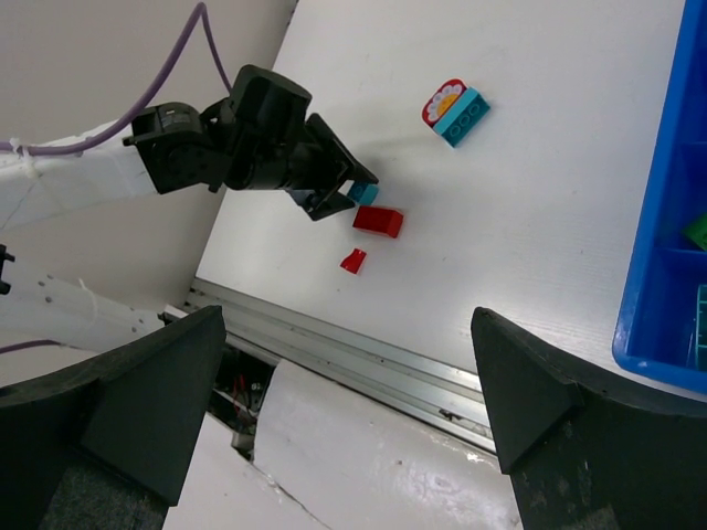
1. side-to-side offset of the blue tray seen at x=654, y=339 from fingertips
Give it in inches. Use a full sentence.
Compared with the fingertips, the blue tray seen at x=654, y=339 sits off to the side by 8.4 in right.
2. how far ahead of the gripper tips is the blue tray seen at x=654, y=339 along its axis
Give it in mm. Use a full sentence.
The fingertips would draw even with the blue tray seen at x=654, y=339 after a forward move of 76 mm.
